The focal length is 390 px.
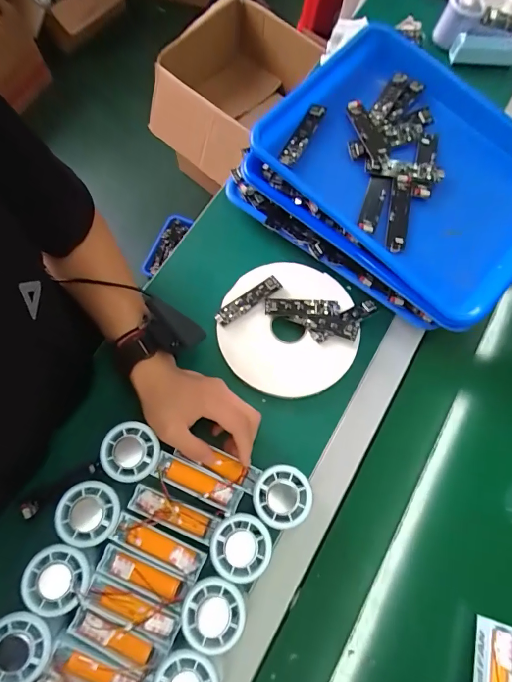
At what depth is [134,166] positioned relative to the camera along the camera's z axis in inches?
54.75

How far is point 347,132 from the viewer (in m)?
0.462

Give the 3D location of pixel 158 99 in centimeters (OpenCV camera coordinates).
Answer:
(-26.2, -65.0, 104.2)

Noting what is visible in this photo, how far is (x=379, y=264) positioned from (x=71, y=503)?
0.401 m

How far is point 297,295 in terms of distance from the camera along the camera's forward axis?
48.4cm

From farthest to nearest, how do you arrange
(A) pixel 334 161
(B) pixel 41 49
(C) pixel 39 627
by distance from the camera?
(B) pixel 41 49 > (A) pixel 334 161 > (C) pixel 39 627

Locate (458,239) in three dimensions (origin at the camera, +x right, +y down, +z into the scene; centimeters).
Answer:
(23.8, -11.9, 45.7)

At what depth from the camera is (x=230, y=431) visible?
38.9cm

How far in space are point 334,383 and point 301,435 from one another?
0.075 meters

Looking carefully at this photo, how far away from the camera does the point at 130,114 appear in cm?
134.1

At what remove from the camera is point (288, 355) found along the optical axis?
46.9cm

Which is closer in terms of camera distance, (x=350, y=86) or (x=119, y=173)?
(x=350, y=86)

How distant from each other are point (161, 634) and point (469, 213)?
56.6 cm

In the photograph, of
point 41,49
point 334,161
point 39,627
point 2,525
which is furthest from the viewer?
point 41,49

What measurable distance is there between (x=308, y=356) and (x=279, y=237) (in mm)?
160

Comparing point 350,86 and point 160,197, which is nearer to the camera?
point 350,86

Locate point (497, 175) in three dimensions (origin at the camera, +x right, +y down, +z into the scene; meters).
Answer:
(0.296, -0.203, 0.474)

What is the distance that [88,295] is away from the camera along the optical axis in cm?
42.4

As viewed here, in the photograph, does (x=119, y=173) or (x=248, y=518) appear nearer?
(x=248, y=518)

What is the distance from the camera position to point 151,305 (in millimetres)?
418

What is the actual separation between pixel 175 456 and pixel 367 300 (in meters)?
0.292

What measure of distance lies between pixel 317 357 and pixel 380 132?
0.275 meters

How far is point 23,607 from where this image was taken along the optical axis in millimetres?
348
